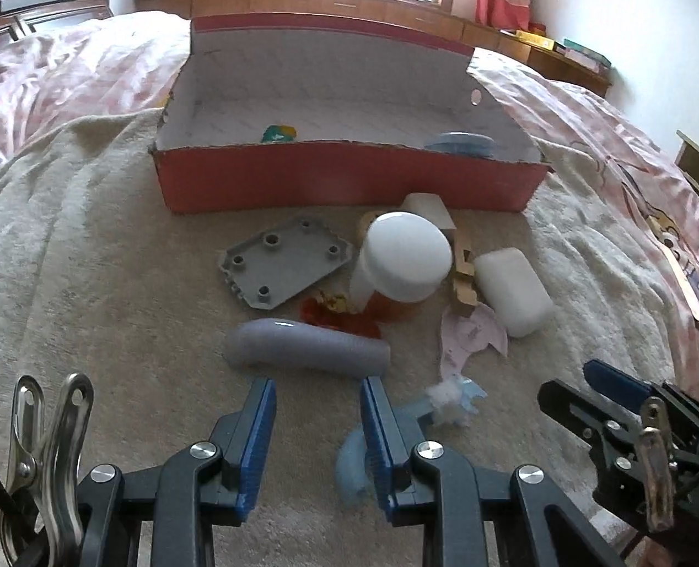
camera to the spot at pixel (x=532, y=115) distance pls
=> Estimated at 402 mm.
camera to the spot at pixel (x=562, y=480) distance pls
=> Estimated at 137 mm.
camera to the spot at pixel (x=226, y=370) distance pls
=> Estimated at 143 mm.
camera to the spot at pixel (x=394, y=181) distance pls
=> Estimated at 203 mm.
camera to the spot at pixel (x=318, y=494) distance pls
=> Estimated at 119 mm.
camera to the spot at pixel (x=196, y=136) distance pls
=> Estimated at 236 mm.
